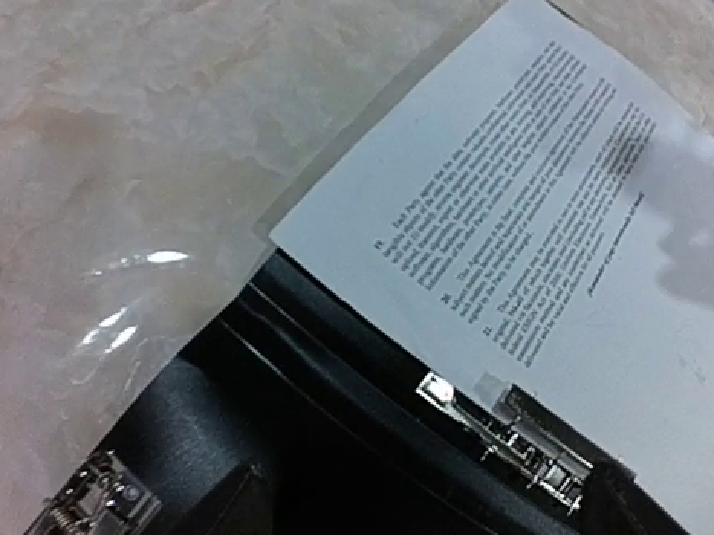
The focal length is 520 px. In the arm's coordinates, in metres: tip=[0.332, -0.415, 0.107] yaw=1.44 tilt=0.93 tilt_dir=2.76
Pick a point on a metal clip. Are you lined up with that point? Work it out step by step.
Metal clip: at (104, 506)
Spot straight below the gripper: (341, 475)
Offset right in the image ≈ -0.088 m
Offset up in the image ≈ -0.023 m
Image right, in the arm's axes = (cos(yaw), sin(yaw)) = (cos(1.44), sin(1.44)) = (0.130, 0.991)
Image up, in the arm's axes = (-sin(yaw), cos(yaw)) = (-0.991, 0.130)
Move = offset right × image right + offset up × image up = -0.088 × (0.130, 0.991) + (-0.023) × (-0.991, 0.130) = (0.011, -0.090) m
New position = tip + move = (0.332, -0.415) + (0.011, -0.090) = (0.343, -0.505) m
Length of the move = √(0.011² + (-0.090)²) = 0.091 m
Lined up (within 0.02 m)? 0.091 ≥ 0.02, so no
